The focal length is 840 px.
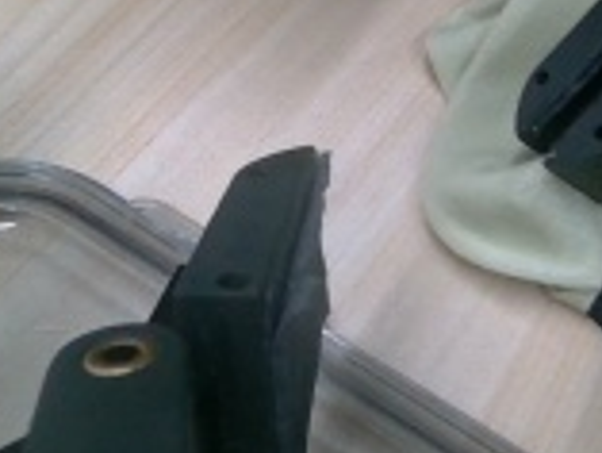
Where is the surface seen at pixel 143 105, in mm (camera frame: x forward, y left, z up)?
(173, 32, 25)

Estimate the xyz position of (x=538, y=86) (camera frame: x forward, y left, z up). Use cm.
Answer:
(14.8, -4.4, 2.6)

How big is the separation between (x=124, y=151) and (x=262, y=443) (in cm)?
10.8

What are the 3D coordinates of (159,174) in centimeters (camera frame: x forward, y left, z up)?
(16.5, 2.7, 1.0)

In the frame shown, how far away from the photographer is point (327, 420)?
142 millimetres

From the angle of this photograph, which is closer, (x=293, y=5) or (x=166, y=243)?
(x=166, y=243)

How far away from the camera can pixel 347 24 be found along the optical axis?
185mm

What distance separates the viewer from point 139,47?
0.179 m

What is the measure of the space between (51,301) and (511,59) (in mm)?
99

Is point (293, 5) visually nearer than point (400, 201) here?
No

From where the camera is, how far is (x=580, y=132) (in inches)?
5.41

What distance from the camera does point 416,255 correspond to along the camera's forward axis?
15.9cm

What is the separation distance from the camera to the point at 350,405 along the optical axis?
143mm

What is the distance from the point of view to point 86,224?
0.156 metres

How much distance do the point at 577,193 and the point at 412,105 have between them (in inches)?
1.64

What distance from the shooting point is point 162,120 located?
17.1 cm

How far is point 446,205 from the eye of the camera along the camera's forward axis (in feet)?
0.527

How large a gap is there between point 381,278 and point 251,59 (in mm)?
57

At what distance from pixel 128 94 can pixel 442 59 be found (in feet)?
0.221

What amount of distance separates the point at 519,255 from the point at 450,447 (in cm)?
3.8
